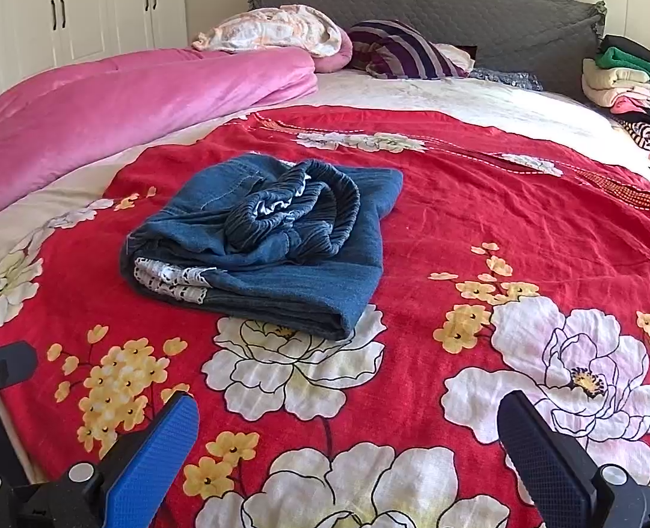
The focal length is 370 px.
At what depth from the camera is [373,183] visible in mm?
348

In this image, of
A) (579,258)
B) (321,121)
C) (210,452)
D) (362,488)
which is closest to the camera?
(362,488)

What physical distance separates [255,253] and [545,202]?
1.148 feet

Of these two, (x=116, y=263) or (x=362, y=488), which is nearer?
(x=362, y=488)

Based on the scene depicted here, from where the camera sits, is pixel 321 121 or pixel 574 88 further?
pixel 574 88

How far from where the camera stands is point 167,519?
0.146 m

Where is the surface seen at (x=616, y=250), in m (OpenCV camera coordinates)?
(0.304, -0.021, 0.301)

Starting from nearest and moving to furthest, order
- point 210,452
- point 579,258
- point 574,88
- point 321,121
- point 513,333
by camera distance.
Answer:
point 210,452, point 513,333, point 579,258, point 321,121, point 574,88

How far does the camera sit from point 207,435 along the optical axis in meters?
0.180

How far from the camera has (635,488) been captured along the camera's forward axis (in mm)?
46

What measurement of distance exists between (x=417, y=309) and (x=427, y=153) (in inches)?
11.95

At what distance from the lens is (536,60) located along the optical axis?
153.8 centimetres

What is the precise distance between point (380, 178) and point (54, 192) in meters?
0.562

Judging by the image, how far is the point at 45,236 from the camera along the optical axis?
351 mm

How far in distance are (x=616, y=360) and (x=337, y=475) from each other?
0.667 feet

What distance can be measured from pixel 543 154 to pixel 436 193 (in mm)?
310

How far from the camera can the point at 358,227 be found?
294 millimetres

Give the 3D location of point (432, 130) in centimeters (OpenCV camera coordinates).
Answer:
(19.2, -24.9, 63.1)

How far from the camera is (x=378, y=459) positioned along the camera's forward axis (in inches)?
6.41

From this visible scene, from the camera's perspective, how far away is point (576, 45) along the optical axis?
4.560ft

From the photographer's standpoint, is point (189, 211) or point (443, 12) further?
point (443, 12)

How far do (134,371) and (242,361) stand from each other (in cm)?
7.7

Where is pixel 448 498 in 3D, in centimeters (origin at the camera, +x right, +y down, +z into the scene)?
(5.8, 11.0, 14.3)
